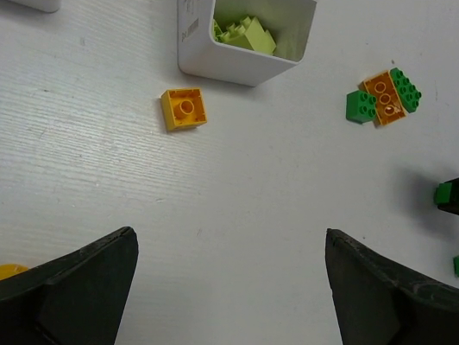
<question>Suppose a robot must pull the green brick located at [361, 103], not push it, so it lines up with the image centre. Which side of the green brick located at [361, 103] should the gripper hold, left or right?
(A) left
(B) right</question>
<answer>(A) left</answer>
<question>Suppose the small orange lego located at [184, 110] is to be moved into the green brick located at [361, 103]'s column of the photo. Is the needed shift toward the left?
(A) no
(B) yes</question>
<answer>(A) no</answer>
